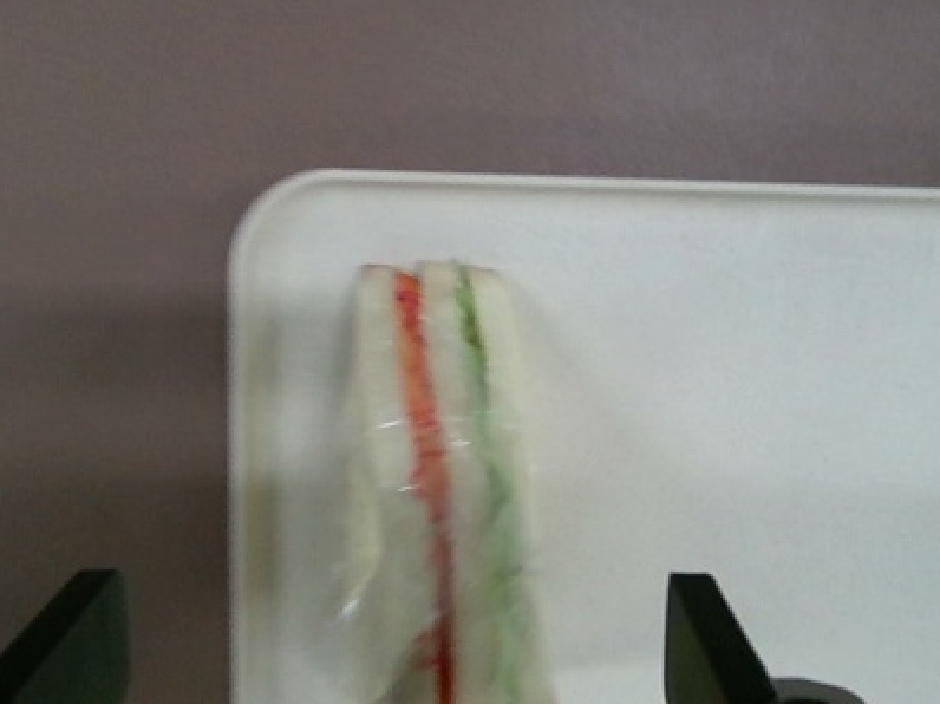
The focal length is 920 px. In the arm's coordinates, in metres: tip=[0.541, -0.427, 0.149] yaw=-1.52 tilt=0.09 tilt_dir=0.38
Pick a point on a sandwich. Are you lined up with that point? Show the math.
Sandwich: at (445, 490)
Spot straight below the gripper: (435, 450)
Gap right in the picture ≈ 0.002 m
Gap up in the picture ≈ -0.010 m
Picture right, in the arm's axes = (cos(yaw), sin(yaw)) = (cos(-1.52), sin(-1.52)) = (0.051, -0.999)
Picture up, in the arm's axes = (-sin(yaw), cos(yaw)) = (0.999, 0.051)
Move = gap right × picture right + gap up × picture up = 0.002 × (0.051, -0.999) + (-0.010) × (0.999, 0.051) = (-0.010, -0.003) m
Goal = tip + move = (0.541, -0.427) + (-0.010, -0.003) = (0.531, -0.430) m
Distance to move = √((-0.010)² + (-0.003)²) = 0.010 m
Lined up (within 0.02 m)? 0.010 < 0.02, so yes
